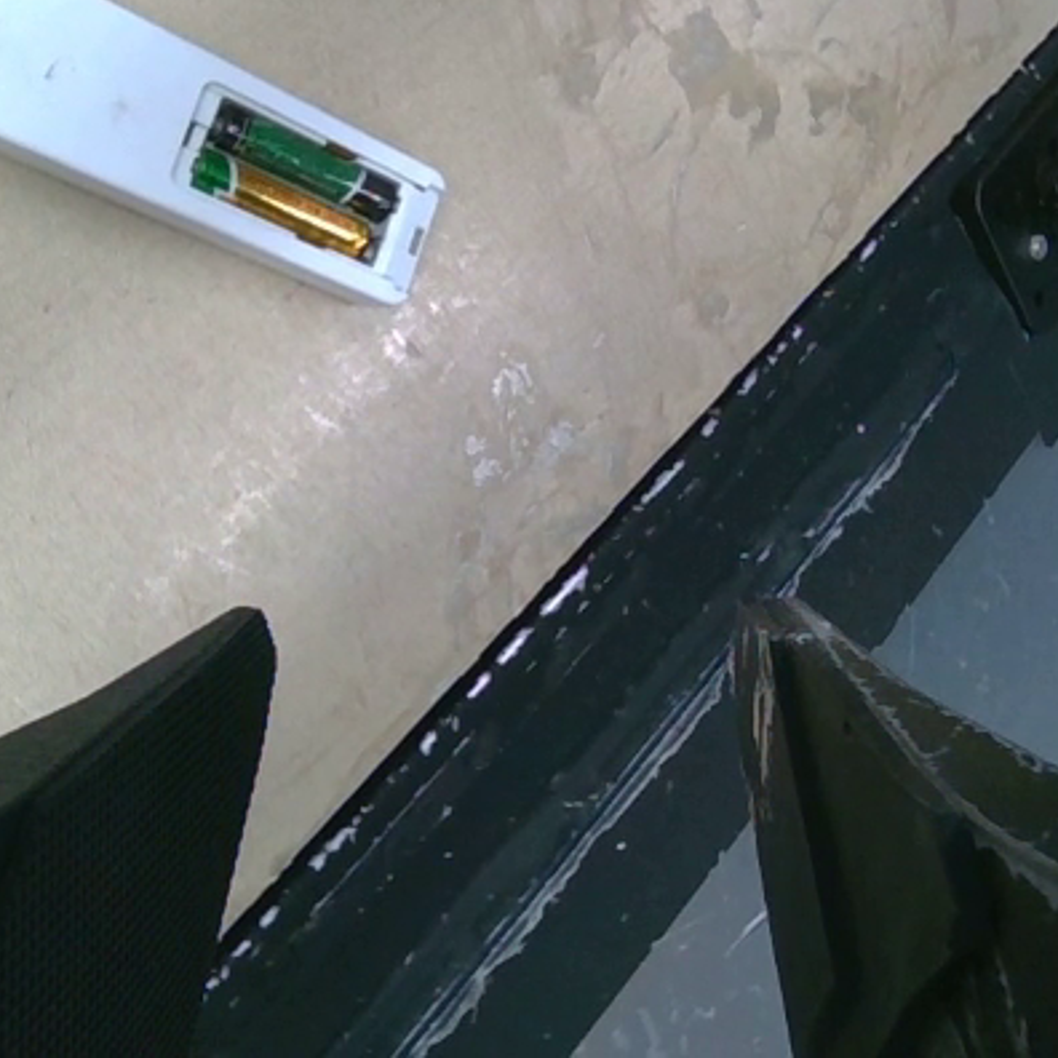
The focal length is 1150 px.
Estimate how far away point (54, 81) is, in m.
0.225
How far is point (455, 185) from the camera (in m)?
0.302
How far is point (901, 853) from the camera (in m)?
0.087
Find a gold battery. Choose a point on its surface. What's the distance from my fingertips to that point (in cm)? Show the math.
Where the fingertips would meet: pixel (517, 616), depth ≈ 14.8 cm
Gold battery: pixel (225, 177), depth ≈ 24.9 cm
Ahead = object depth − fingertip depth = 24.9 − 14.8 = 10.1 cm
Right of the fingertips ≈ -6.9 cm
Down from the fingertips ≈ -7.8 cm
Total distance = √(ahead² + right² + down²) = √(10.1² + (-6.9)² + (-7.8)²) = 14.5 cm
